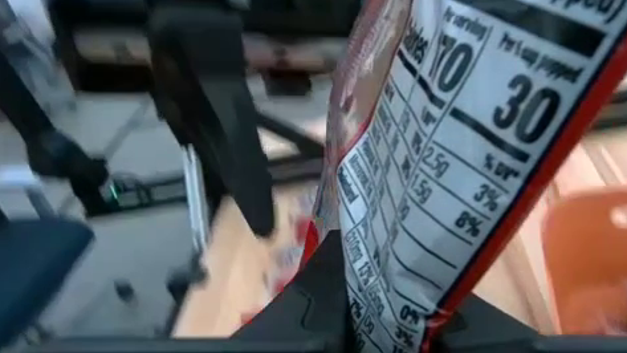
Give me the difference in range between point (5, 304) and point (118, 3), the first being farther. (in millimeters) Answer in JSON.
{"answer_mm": 951}
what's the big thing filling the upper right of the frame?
It's a snack package with a nutrition label printed on it.
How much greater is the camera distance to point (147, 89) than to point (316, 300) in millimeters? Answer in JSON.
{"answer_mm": 104}
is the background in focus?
no, it's blurry
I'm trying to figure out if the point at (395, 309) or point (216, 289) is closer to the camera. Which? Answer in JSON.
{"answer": "point at (395, 309)"}
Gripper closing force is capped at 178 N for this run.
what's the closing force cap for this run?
178 N
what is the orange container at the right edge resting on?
a light wooden surface
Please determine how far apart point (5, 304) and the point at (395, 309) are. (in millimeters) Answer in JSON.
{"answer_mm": 1337}
